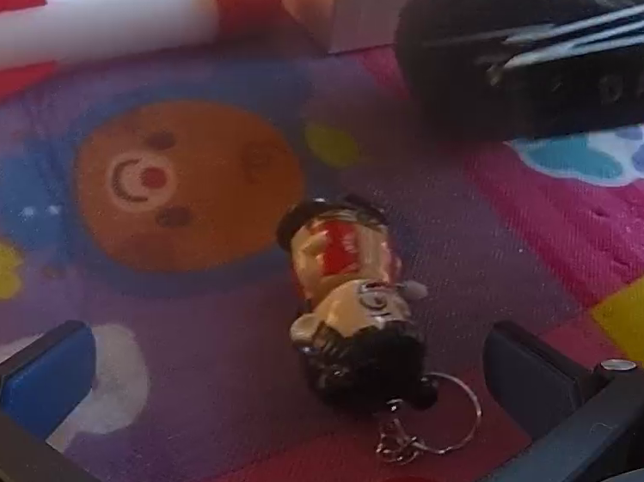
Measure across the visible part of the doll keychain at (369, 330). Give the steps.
Actual size ≈ 2.8 cm
Edges: (302, 363), (410, 311)
Size in the image = sqrt((410 - 302)^2 + (363 - 311)^2) = 120 px
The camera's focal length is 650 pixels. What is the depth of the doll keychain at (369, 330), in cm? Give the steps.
Distance from the camera = focal length * actual size / size in the image = 650 * 2.8 / 120 = 15.2 cm
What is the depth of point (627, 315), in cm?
18.3
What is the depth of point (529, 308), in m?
0.184
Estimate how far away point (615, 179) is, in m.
0.233
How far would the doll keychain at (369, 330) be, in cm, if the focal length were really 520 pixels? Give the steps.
Distance from the camera = focal length * actual size / size in the image = 520 * 2.8 / 120 = 12.1 cm
